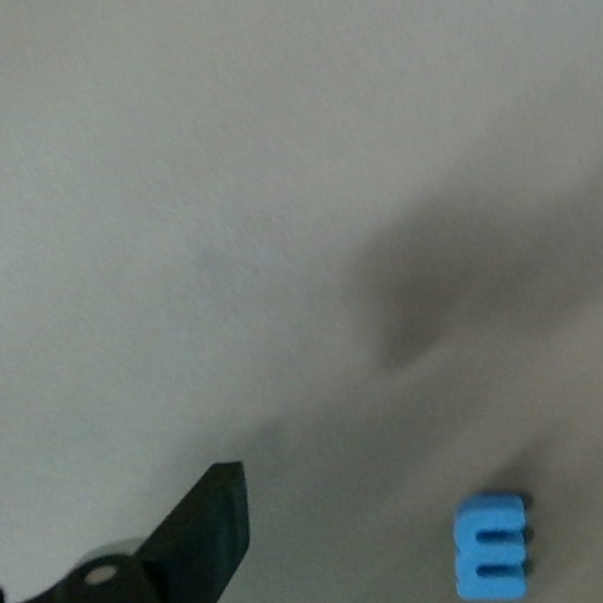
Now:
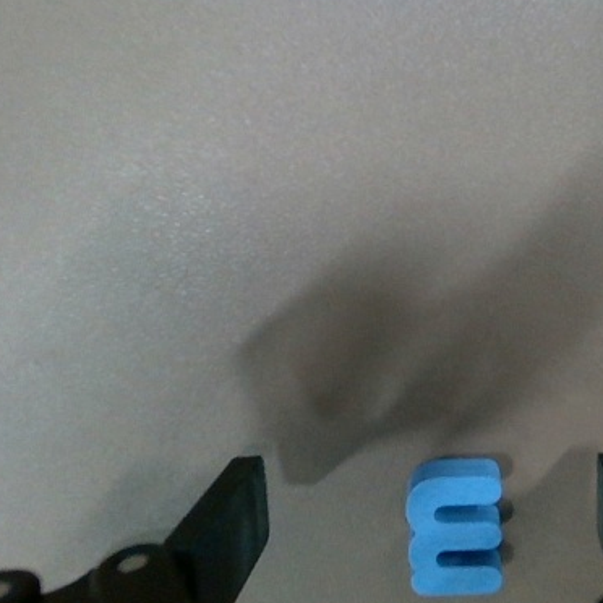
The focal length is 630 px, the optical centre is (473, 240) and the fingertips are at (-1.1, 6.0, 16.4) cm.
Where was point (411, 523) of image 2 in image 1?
[457, 543]
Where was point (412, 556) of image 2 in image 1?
[458, 569]
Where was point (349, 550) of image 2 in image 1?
[408, 564]
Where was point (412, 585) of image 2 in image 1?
[457, 592]
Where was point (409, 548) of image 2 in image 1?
[455, 563]
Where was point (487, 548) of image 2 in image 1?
[514, 564]
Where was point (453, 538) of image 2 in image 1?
[488, 556]
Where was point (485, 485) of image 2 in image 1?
[513, 515]
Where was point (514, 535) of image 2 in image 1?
[536, 551]
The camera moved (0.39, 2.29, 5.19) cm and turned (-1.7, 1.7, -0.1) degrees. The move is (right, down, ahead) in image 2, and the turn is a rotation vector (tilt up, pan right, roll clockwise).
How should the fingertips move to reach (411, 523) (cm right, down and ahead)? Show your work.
Match in image 1: (457, 543)
Lens distortion: small
Corrected for the turn = (457, 543) rotated by (1.7, -1.7, 0.1) degrees = (438, 521)
Shift in x = 438 - 411 = 27 px
Pixels from centre = 438 - 473 = -35 px
Depth = (focal length × move right - pixels from centre × move ahead) / shift = (630 × 0.39 - (-35) × 5.19) / 27 = (245.7 - (-181.65)) / 27 = 427.35 / 27 = 15.8 cm
Right of the camera = (x - centre x) × depth / focal length = (411 - 473) × 15.8 / 630 = -1.6 cm
Down from the camera = (y - centre y) × depth / focal length = (523 - 240) × 15.8 / 630 = 7.1 cm
Offset = (right, down, depth) - fingertips = (-1.6, 7.1, 15.8) - (-1.1, 6.0, 16.4) = (-0.5, 1.1, -0.6) cm
Is that point where the fingertips would close? maybe
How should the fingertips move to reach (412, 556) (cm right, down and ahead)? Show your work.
Match in image 1: (458, 569)
Lens distortion: small
Corrected for the turn = (458, 569) rotated by (1.7, -1.7, 0.1) degrees = (439, 546)
Shift in x = 439 - 412 = 27 px
Pixels from centre = 439 - 473 = -34 px
Depth = (focal length × move right - pixels from centre × move ahead) / shift = (630 × 0.39 - (-34) × 5.19) / 27 = (245.7 - (-176.46)) / 27 = 422.16 / 27 = 15.6 cm
Right of the camera = (x - centre x) × depth / focal length = (412 - 473) × 15.6 / 630 = -1.5 cm
Down from the camera = (y - centre y) × depth / focal length = (556 - 240) × 15.6 / 630 = 7.8 cm
Offset = (right, down, depth) - fingertips = (-1.5, 7.8, 15.6) - (-1.1, 6.0, 16.4) = (-0.4, 1.8, -0.8) cm
Is that point where the fingertips would close? no
